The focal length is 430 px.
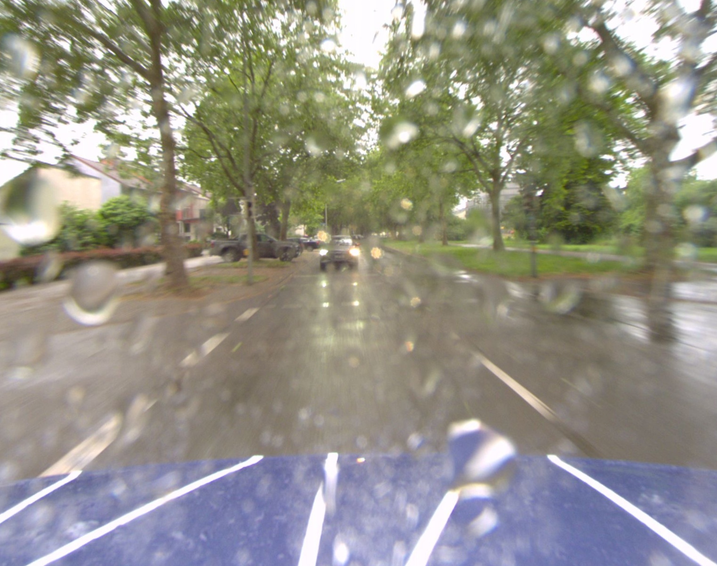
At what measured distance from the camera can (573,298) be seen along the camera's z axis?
11414mm

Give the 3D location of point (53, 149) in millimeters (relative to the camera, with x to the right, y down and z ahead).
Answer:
(-10386, -4527, 13562)

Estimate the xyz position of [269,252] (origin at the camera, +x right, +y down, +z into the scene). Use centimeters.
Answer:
(-539, -183, 2501)

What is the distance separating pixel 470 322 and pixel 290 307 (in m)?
4.29

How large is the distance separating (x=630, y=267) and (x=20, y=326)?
1892 cm

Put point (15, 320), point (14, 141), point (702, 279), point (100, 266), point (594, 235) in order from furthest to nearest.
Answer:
point (594, 235), point (100, 266), point (702, 279), point (14, 141), point (15, 320)

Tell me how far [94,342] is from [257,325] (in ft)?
9.43

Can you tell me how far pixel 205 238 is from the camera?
124 feet

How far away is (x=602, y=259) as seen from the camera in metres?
21.6

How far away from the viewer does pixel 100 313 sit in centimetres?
1014

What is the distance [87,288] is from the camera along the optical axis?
14.4m

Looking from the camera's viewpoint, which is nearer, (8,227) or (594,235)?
(8,227)

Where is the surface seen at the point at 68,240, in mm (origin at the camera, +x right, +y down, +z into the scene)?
(-16511, -2410, 23150)

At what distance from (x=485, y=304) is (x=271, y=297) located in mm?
5774

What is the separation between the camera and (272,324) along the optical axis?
8478 mm

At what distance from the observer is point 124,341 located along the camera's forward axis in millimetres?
7409

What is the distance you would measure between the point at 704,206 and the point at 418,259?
2025cm

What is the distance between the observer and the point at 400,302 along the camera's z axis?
1116 cm

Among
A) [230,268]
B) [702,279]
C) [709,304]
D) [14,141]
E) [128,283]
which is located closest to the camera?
[709,304]

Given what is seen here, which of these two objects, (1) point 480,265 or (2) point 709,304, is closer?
(2) point 709,304

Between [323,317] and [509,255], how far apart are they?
19.1m

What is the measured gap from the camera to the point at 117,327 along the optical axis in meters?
8.89

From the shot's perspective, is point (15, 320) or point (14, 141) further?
point (14, 141)
